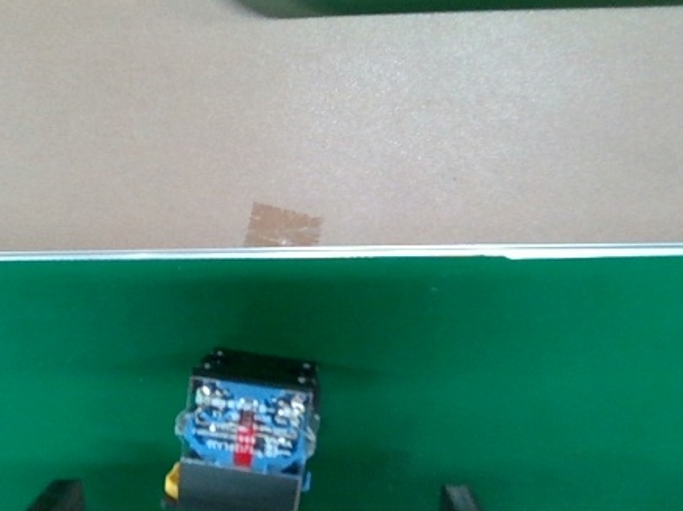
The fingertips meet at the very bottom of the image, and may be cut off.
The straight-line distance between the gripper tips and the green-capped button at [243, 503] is 0.6 in.
